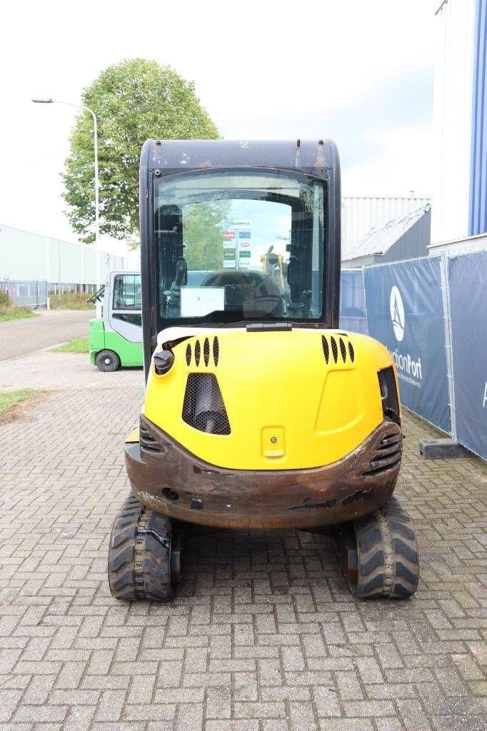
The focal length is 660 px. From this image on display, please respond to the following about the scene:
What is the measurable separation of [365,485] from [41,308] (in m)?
49.4

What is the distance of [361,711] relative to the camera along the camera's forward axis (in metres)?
2.85

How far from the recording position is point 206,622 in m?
3.63

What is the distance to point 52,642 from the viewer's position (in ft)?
11.3

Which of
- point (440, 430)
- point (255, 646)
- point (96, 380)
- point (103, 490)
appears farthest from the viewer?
point (96, 380)

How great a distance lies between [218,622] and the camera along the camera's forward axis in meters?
3.64

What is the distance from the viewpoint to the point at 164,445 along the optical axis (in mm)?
3441

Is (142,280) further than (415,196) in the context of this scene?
No

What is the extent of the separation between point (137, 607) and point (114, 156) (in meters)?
30.9

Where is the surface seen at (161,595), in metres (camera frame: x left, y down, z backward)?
(0.46, 1.30, -3.72)

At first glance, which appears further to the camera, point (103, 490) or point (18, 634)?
point (103, 490)

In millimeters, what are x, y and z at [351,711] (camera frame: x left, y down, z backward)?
(-466, 1490, -2848)

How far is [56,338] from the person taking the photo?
24391mm

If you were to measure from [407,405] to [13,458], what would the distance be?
526 cm

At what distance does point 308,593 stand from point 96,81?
112 feet

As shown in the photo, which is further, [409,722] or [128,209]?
[128,209]

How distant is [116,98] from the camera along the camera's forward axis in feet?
106

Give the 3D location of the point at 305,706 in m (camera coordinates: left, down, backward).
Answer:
(-0.27, 1.49, -2.89)

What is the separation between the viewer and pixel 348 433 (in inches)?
134

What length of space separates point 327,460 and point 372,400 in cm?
40

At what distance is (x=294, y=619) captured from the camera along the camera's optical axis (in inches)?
144

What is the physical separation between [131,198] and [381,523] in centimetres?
3130

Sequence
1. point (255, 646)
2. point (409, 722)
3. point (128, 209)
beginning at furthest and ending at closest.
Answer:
point (128, 209)
point (255, 646)
point (409, 722)
